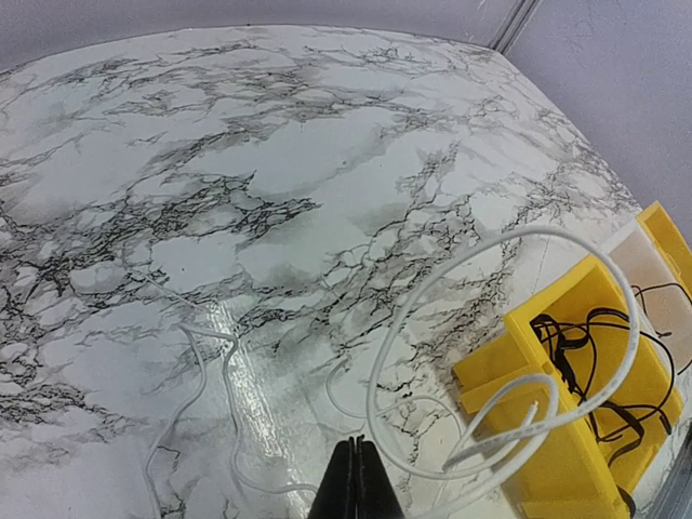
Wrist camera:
point column 242, row 434 to point column 331, row 152 dist (millimeters) = 230
point column 258, row 183 to point column 47, row 175 dist (millimeters) = 177
point column 440, row 121 to point column 450, row 158 dist (millimeters) = 64
sensor-to-point column 440, row 121 distance (millimeters) = 386
